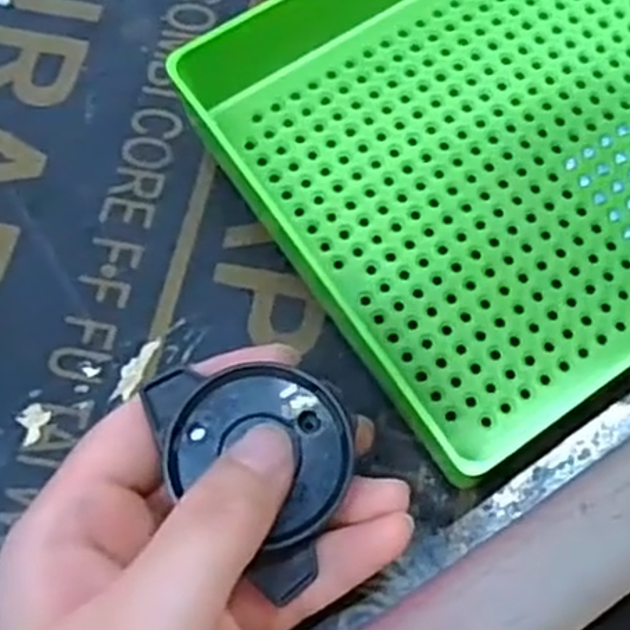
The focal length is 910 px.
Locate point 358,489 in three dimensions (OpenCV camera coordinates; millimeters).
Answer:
(11, 42, 219)

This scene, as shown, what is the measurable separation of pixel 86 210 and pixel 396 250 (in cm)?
9.9

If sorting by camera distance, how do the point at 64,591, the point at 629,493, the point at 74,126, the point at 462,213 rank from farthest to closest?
the point at 74,126 > the point at 462,213 > the point at 629,493 > the point at 64,591

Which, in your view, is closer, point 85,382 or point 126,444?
point 126,444

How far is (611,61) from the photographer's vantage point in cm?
28.6

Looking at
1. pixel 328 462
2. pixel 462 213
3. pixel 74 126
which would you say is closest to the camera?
pixel 328 462

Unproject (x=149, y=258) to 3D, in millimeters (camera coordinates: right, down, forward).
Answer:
(-50, -17, 288)

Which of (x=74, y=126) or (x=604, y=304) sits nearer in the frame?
(x=604, y=304)

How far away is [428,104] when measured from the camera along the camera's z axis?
286mm

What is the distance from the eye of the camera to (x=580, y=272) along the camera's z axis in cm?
26.2

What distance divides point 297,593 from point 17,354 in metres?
0.117

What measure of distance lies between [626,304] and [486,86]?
8.4 centimetres

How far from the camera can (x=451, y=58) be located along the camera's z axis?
0.291 m

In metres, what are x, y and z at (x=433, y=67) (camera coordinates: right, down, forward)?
(0.039, -0.080, 0.291)

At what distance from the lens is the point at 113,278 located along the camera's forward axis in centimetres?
28.7

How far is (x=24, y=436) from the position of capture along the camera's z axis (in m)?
0.271

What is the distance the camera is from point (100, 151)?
0.302 m

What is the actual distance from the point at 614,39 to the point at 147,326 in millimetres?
175

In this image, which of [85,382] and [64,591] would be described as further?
[85,382]

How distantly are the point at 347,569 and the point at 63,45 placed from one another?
0.204 meters

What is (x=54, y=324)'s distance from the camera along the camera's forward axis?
0.930 ft

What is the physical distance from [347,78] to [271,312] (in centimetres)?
8.0

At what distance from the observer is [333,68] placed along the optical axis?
0.294 metres
